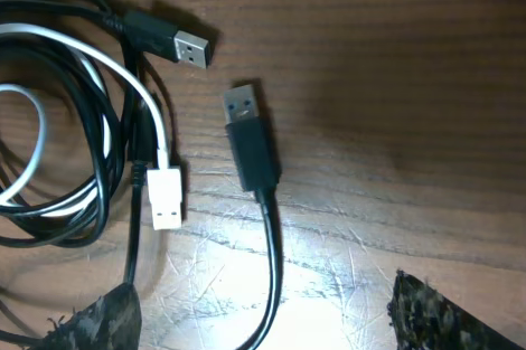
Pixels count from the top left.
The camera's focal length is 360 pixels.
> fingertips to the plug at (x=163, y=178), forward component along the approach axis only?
~6.6 cm.
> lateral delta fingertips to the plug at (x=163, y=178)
3.8 cm left.
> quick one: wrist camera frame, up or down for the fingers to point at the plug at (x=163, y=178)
Up.
